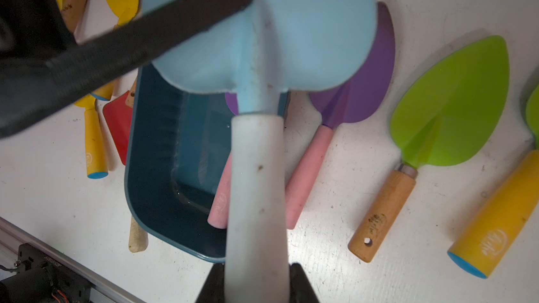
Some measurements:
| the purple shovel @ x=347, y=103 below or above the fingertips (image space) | above |
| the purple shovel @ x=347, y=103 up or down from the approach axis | up |
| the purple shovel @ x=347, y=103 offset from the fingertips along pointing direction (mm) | 158 |
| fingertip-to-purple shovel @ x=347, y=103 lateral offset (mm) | right: 86 |
